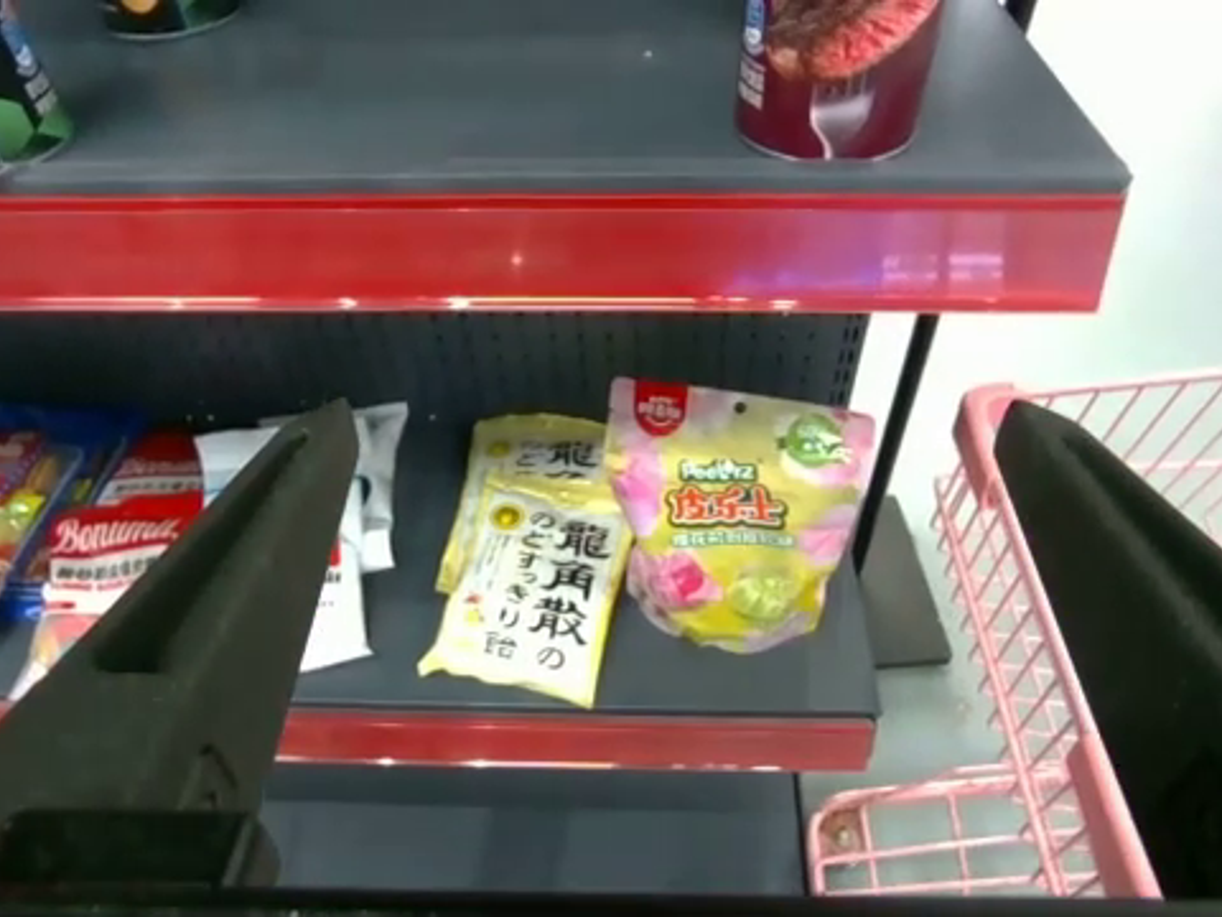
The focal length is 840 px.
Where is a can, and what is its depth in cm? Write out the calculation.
Pixel: (833, 52)
Endpoints: (739, 80), (925, 80)
Size in pixels = 925 - 739 = 186 px
Actual size: about 6.2 cm
Distance from the camera = focal length * actual size / size in pixels = 840 * 6.2 / 186 = 28.0 cm
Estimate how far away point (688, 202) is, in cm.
28.9
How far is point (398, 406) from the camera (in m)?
0.779
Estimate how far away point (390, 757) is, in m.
0.624
